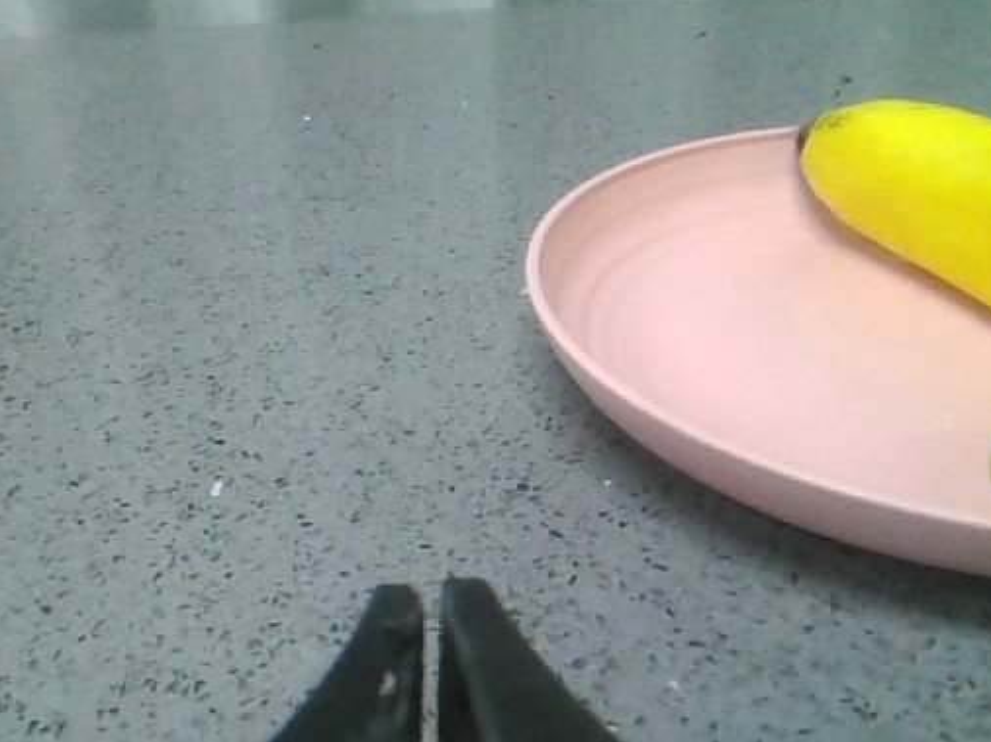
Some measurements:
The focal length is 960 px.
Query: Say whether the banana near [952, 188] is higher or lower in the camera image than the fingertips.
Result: higher
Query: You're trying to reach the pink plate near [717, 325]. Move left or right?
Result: right
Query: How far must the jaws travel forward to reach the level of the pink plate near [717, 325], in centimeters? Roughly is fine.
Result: 16
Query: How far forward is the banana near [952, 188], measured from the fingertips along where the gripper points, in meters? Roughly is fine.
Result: 0.16
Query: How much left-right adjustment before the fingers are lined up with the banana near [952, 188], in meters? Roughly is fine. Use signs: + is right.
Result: 0.14
